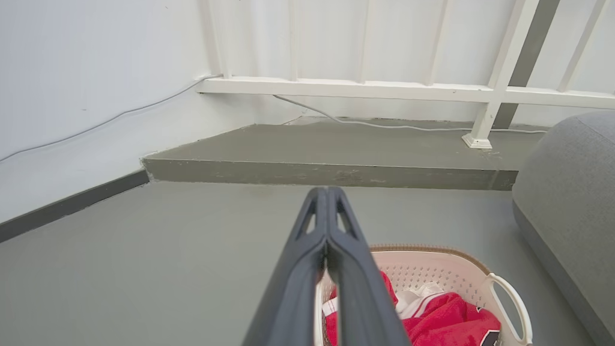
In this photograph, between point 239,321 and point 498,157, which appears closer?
point 239,321

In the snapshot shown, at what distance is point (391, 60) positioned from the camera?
3.300 ft

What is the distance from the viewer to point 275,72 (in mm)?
998

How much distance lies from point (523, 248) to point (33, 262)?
3.627ft

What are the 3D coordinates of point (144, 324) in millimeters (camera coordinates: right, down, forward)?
(-292, 272, 517)

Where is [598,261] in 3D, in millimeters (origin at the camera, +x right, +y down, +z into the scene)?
(458, 139, 427)

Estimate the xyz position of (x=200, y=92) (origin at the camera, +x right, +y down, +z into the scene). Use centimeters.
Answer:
(-30.6, -23.3, 85.5)

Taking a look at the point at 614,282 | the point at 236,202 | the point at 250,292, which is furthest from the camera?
the point at 236,202

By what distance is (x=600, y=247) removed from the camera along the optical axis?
427mm

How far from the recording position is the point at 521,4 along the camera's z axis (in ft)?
2.329

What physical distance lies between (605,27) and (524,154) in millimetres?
454

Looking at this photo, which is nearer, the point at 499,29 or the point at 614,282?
the point at 614,282

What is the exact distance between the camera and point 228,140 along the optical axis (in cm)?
93.3

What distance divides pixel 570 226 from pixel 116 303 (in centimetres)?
84.1

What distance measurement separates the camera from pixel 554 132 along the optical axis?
0.566 metres

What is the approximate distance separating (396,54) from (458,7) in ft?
0.739

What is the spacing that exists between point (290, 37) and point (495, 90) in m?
0.591

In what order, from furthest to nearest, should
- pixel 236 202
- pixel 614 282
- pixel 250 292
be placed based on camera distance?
pixel 236 202 > pixel 250 292 > pixel 614 282

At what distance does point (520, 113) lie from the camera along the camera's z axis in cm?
104.1

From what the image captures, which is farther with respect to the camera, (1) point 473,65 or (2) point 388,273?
(1) point 473,65

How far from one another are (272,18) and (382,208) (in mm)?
649

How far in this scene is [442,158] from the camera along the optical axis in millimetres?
858

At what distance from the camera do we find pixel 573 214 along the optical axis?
482mm
